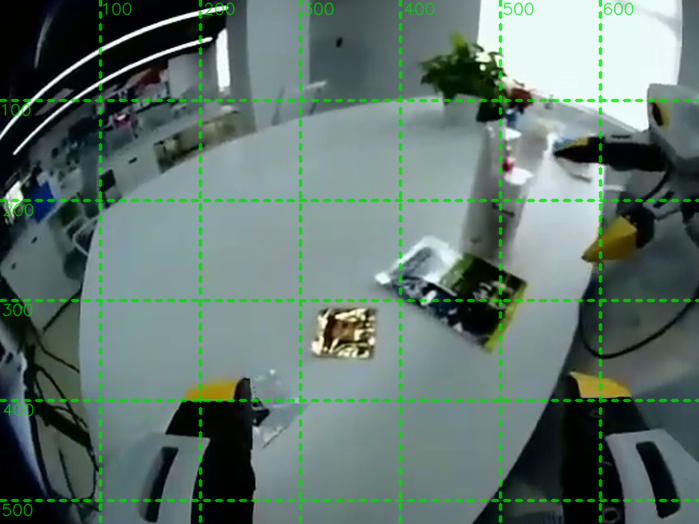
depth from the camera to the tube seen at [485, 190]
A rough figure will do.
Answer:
Roughly 28cm from the viewpoint.
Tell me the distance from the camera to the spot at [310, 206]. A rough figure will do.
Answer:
Around 48cm.
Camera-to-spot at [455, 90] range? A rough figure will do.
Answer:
Close to 80cm.
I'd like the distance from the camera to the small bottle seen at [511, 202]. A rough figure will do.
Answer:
Looks like 28cm.
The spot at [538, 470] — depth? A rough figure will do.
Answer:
Close to 14cm.
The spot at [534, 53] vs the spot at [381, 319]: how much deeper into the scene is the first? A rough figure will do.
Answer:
Looks like 111cm.
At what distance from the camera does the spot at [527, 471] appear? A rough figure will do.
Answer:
I'd say 14cm.
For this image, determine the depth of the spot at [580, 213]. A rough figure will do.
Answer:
It's 41cm away.
